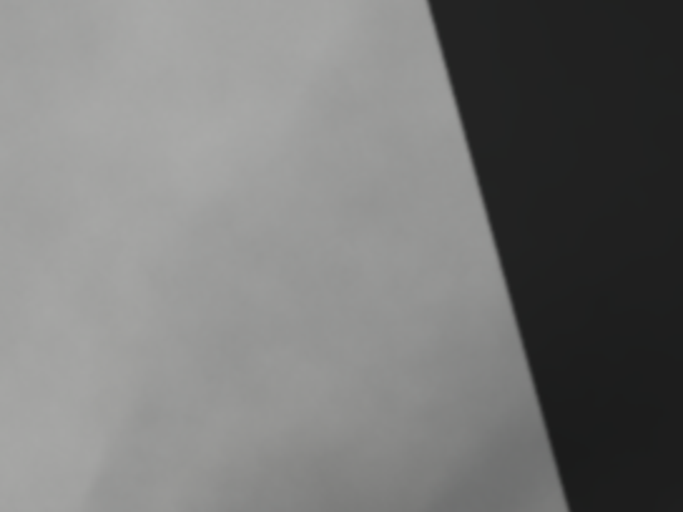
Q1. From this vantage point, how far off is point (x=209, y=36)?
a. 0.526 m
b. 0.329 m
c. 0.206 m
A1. c.

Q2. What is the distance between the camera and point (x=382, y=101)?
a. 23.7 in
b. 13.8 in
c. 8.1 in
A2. c.

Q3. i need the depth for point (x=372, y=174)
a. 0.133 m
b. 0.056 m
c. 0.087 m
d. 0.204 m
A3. d.

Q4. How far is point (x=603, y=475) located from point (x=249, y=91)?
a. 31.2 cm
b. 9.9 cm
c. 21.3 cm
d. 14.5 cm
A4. b.

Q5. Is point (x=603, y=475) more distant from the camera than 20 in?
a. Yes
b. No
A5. b.

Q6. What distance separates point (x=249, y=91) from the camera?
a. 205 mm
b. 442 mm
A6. a.

